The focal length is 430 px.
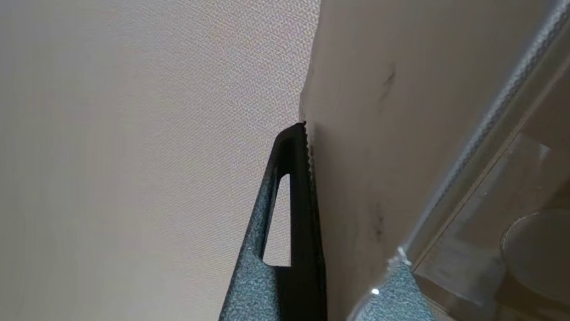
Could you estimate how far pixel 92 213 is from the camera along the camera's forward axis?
31.7 centimetres

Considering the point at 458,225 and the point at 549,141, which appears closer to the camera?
the point at 549,141

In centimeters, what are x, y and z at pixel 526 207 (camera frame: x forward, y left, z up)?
(12.6, -7.0, -1.4)

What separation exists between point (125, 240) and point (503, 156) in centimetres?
26.5

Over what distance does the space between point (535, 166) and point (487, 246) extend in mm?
32

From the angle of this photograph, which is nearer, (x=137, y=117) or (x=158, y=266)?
(x=137, y=117)

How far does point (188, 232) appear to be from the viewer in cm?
25.6

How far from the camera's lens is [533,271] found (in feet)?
0.439

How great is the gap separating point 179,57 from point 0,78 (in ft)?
0.635

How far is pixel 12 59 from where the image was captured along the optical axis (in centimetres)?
28.1

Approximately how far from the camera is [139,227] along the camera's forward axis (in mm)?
286

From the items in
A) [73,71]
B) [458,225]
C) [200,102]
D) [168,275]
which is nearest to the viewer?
[458,225]

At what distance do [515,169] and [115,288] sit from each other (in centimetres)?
33.6

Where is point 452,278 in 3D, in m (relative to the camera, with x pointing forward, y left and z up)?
(0.151, -0.059, -0.042)

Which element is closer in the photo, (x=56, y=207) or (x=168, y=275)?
(x=168, y=275)

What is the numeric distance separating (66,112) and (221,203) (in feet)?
0.426

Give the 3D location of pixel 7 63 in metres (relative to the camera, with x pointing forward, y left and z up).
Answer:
(0.288, 0.194, 0.068)

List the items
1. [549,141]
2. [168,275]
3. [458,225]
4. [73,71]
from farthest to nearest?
1. [168,275]
2. [73,71]
3. [458,225]
4. [549,141]

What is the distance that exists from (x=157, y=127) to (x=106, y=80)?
41mm

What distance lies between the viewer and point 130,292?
346 mm

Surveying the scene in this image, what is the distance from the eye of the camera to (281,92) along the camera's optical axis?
0.172 meters

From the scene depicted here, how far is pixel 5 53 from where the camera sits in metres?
0.282

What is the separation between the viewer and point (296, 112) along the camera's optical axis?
0.571 feet
